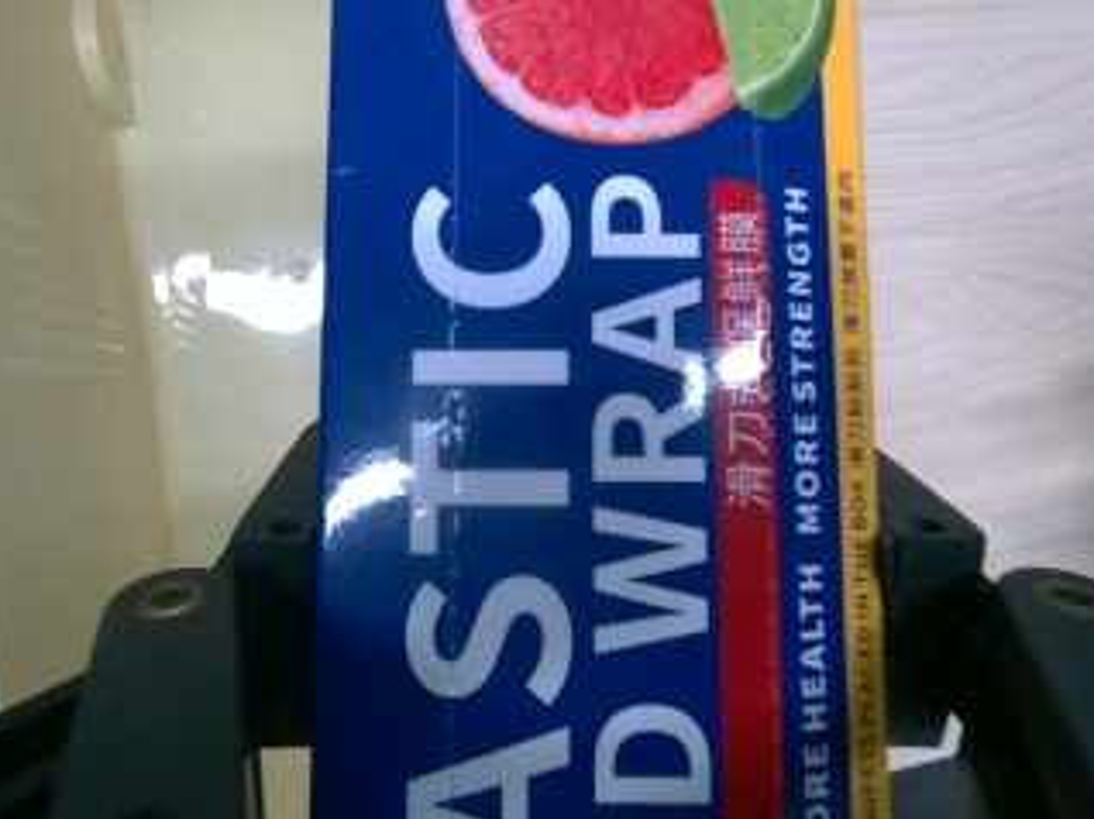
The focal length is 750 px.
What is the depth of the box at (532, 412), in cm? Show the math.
True size ≈ 5.3 cm
Opposite edges: (325, 412), (868, 412)
Apparent size = 868 - 325 = 543 px
Distance from the camera = focal length × true size / apparent size = 750 × 5.3 / 543 = 7.3 cm
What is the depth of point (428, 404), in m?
0.07
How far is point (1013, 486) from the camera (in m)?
0.41
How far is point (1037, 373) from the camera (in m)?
0.41
